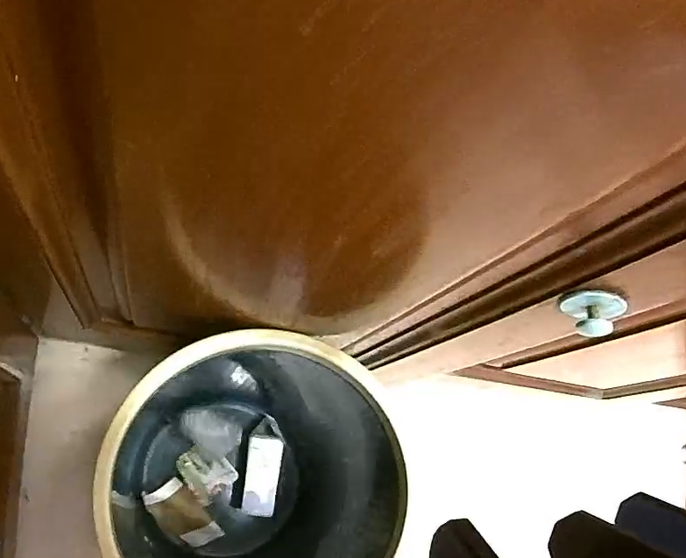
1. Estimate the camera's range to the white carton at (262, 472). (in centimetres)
Somewhere near 50.3 centimetres.
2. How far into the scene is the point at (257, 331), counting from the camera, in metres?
Maybe 0.373 metres.
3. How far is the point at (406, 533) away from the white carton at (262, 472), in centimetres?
Roughly 19.0 centimetres in a straight line.
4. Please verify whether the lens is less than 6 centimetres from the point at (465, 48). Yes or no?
No.
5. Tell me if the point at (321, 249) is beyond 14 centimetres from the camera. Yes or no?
Yes.
